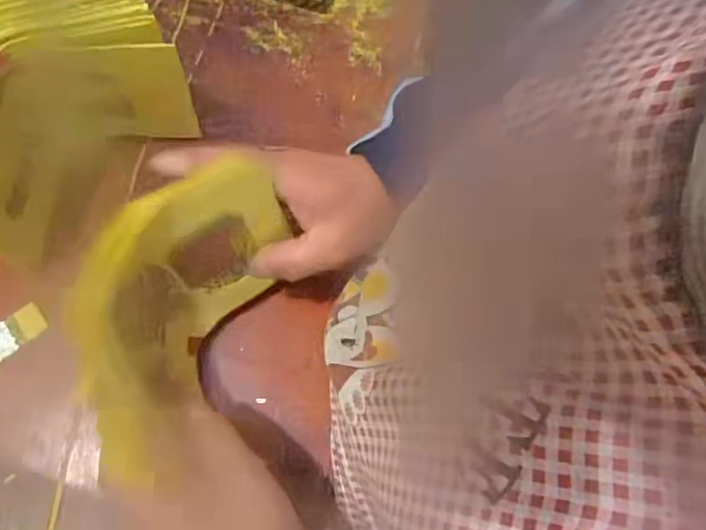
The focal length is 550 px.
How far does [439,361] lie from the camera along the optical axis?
20.3 cm

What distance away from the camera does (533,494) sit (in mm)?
159

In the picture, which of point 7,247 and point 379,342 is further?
point 7,247

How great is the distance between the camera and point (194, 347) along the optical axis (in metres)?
0.365

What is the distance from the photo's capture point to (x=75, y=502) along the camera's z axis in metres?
0.341

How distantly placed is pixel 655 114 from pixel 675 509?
0.092m

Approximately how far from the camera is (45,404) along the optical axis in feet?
1.187

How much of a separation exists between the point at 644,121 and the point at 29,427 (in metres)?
0.393

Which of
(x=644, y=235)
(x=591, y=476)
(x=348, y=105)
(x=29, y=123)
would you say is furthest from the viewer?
(x=348, y=105)

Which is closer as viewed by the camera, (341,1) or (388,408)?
(388,408)

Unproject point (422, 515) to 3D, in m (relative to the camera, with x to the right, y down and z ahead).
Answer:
(0.022, 0.084, 0.186)

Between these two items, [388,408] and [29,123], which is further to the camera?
[29,123]

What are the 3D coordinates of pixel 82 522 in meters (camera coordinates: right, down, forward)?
(-0.178, 0.170, 0.336)

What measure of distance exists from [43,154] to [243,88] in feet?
0.562

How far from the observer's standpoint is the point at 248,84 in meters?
0.464

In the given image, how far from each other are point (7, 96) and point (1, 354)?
0.580 feet

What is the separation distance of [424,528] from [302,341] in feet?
0.726

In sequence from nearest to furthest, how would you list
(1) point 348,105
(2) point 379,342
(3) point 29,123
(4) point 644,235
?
(4) point 644,235 → (2) point 379,342 → (3) point 29,123 → (1) point 348,105

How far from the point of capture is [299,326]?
0.398 m

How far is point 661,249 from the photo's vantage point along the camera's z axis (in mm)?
129

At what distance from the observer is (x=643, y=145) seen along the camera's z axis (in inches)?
5.36

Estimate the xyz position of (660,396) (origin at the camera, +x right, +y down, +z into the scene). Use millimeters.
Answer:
(81, 36, 158)

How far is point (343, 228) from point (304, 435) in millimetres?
154
